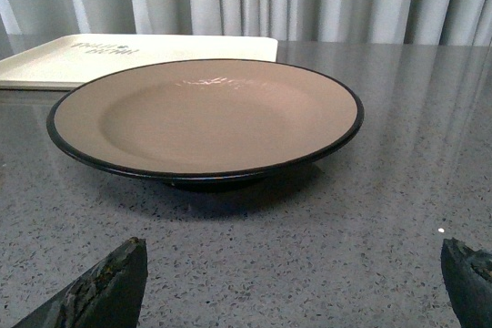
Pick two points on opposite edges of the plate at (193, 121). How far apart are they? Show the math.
True size: about 20.4 cm
Edge pixels: (47, 129), (362, 113)
Size in pixels = sqrt((362 - 47)^2 + (129 - 113)^2) = 315 px
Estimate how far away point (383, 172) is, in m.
0.277
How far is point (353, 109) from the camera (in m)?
0.256
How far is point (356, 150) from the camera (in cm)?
30.6
